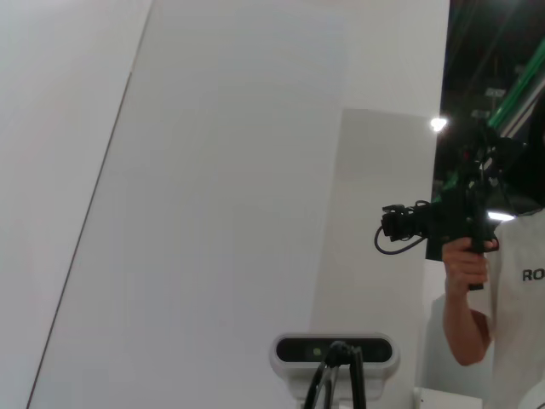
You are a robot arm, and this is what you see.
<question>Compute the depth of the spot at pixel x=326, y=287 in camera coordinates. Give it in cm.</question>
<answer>172.1</answer>
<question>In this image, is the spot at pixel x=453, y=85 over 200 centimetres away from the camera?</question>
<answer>yes</answer>
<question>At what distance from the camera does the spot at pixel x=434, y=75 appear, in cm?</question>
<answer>198.1</answer>
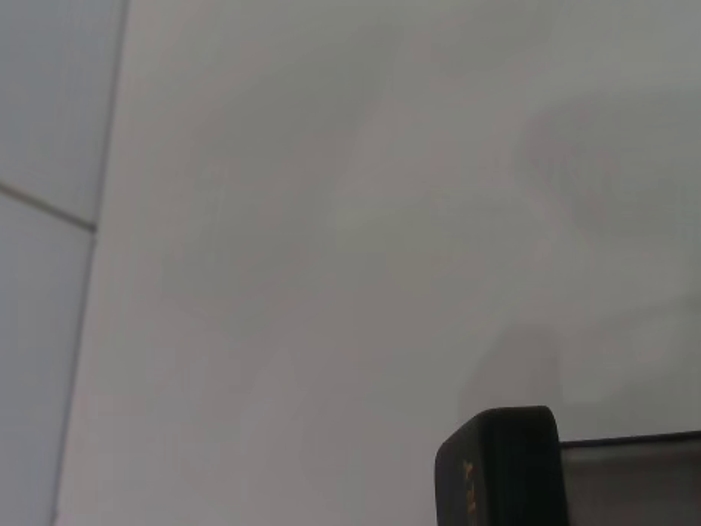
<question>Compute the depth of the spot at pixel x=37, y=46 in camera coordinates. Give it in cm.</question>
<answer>44.7</answer>
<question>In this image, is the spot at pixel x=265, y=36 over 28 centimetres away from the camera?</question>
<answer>yes</answer>
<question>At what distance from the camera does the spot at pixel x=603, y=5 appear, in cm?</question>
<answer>34.3</answer>
